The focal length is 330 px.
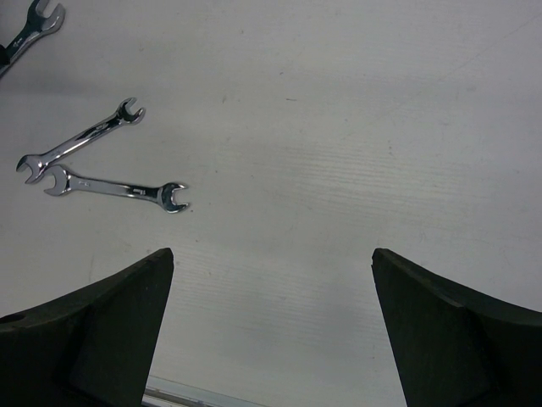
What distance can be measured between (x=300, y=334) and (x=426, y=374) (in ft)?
0.657

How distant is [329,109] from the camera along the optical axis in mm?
291

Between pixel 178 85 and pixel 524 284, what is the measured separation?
34.3 cm

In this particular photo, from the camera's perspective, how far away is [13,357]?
5.9 cm

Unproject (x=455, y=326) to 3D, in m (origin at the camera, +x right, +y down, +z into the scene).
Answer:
(0.044, 0.030, 0.081)

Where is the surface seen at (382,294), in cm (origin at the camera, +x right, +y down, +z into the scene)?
(4.4, 3.6, 13.6)

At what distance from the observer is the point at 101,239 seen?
0.322m

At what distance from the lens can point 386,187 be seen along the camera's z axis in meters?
0.280

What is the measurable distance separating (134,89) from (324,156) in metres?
0.197

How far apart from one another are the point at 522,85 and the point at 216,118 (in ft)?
0.847

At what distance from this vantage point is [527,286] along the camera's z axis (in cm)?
25.9

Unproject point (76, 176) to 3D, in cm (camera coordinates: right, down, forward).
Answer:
(-19.7, -2.9, 32.8)

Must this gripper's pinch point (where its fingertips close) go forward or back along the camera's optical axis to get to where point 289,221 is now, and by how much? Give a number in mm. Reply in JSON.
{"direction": "forward", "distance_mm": 143}

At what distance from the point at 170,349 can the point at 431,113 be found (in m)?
0.311

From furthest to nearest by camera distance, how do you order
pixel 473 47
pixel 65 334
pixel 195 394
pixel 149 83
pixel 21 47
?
pixel 21 47 > pixel 149 83 > pixel 195 394 > pixel 473 47 > pixel 65 334

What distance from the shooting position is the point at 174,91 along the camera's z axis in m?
0.316

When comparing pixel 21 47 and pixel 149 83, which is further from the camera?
pixel 21 47

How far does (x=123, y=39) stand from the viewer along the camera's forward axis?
1.075 ft

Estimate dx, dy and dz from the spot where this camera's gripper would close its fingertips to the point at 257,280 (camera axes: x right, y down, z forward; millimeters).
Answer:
(-14, 42, 146)

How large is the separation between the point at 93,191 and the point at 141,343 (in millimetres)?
256

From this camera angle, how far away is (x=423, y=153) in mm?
276

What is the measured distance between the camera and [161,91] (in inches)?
12.52

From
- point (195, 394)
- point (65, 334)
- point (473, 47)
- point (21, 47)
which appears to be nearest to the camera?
point (65, 334)

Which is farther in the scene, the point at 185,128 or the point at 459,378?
the point at 185,128

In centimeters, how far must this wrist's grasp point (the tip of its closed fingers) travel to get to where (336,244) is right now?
14.7

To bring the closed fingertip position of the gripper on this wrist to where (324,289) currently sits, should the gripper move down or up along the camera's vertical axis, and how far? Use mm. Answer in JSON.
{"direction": "down", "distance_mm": 48}

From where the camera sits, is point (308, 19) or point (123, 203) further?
point (123, 203)
